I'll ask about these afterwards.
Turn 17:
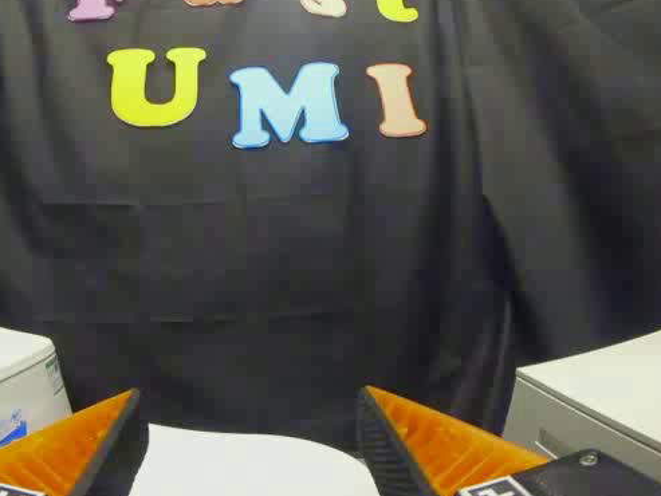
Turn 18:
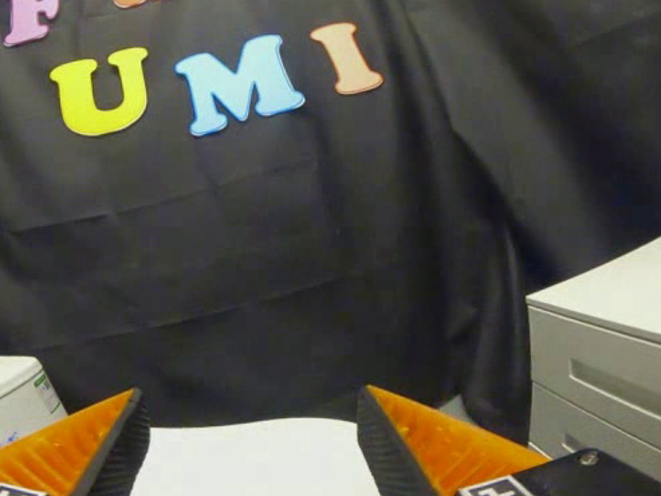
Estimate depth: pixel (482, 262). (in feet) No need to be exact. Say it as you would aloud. Four feet.
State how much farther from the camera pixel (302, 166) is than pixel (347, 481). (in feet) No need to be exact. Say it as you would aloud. Three feet.
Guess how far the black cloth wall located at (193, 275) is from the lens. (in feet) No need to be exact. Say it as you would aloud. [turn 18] Four feet.
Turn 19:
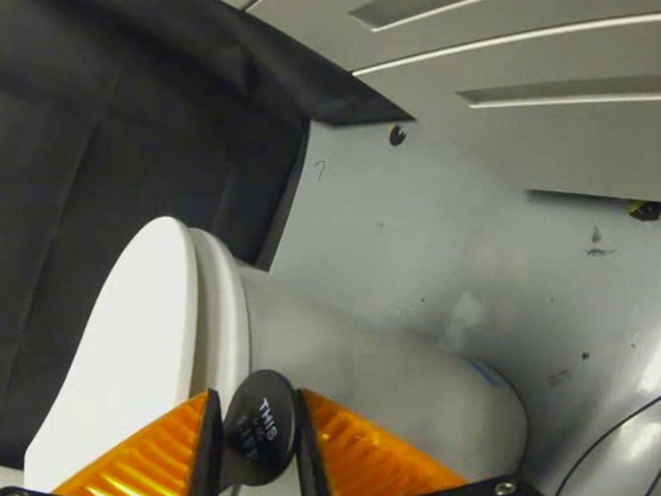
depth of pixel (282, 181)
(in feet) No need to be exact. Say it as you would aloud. Four feet.
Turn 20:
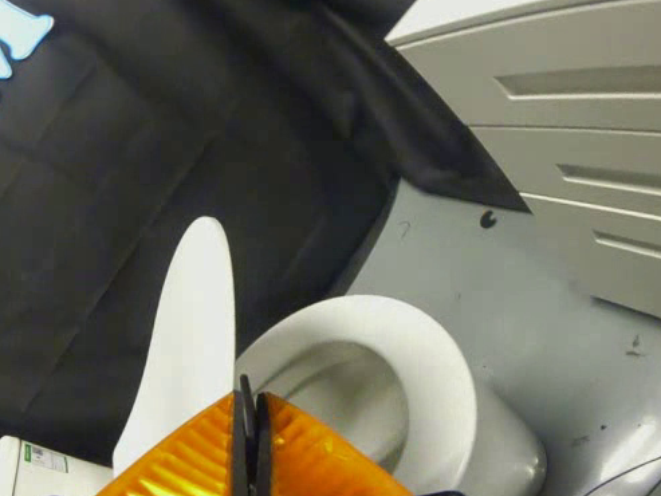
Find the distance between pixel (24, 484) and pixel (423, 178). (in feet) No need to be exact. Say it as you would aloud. Four feet.
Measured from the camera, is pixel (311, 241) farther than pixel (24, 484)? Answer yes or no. Yes.
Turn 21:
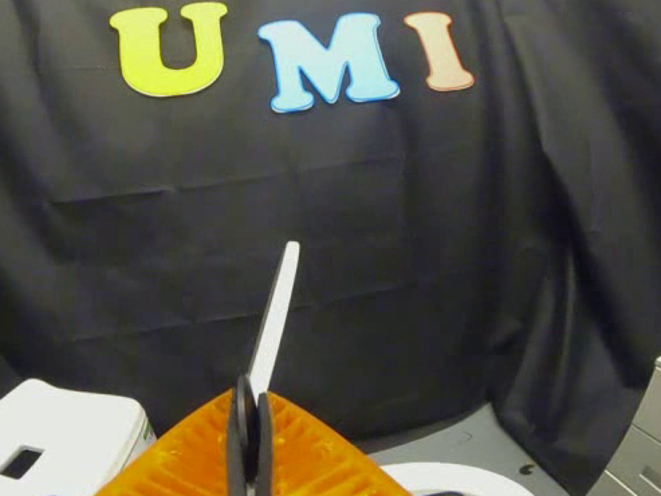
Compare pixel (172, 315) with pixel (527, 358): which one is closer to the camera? Pixel (172, 315).
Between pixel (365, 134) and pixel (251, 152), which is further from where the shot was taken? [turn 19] Pixel (251, 152).
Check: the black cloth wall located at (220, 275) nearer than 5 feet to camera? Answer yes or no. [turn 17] Yes.
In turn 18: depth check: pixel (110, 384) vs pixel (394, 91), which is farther Pixel (394, 91).
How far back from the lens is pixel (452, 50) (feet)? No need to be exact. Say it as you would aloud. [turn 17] Four feet.
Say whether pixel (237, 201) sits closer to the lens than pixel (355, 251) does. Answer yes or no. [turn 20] Yes.
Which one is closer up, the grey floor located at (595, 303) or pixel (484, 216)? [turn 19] The grey floor located at (595, 303).
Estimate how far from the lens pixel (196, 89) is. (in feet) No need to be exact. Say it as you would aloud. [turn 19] Three feet.
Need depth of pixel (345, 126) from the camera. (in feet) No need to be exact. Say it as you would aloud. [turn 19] Three feet.
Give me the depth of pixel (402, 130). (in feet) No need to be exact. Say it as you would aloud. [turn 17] Four feet.
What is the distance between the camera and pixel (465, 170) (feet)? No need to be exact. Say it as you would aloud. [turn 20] Four feet.
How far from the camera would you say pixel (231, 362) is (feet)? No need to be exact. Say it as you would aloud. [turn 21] Four feet.
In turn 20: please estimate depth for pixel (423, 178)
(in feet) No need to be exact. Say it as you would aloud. Four feet.
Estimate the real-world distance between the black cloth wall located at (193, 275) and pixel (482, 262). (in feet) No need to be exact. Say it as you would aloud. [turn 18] Three feet.
